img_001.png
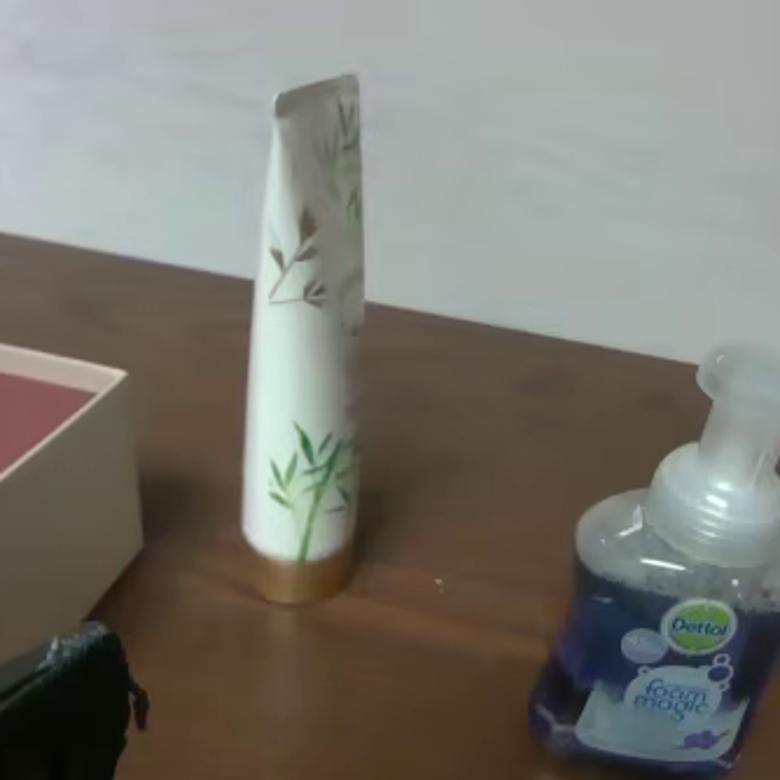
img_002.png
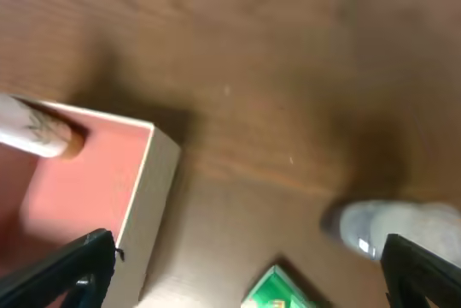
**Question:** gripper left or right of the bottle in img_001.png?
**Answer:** left

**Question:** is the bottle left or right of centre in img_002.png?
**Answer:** left

